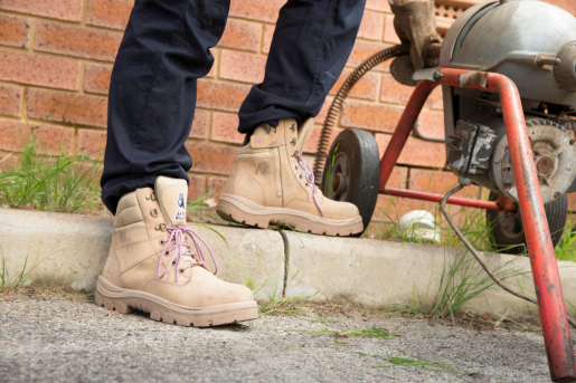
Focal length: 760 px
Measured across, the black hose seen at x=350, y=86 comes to 0.02 m.
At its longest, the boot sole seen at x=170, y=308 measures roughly 0.26 m.
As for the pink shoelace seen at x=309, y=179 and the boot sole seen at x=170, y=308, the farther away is the pink shoelace.
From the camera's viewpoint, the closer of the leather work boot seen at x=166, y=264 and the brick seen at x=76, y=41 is the leather work boot.
